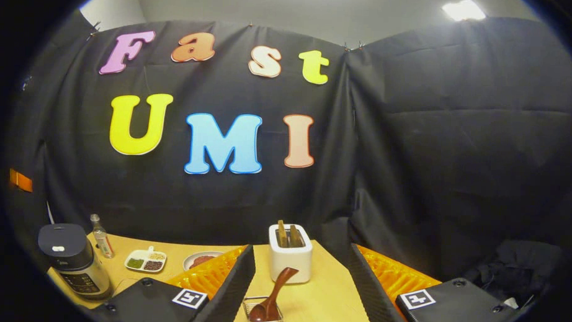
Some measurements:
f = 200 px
1. What depth would a depth sensor at the camera report for pixel column 303, row 52? Reply in plain English.
43.5 inches from the camera.
2. Quick one: depth of pixel column 396, row 89? Reply in plain English.
The depth is 34.8 inches.
3. Between pixel column 156, row 154 and pixel column 333, row 95, which is at greater depth? Reply in plain English.
Pixel column 333, row 95 lies farther out.
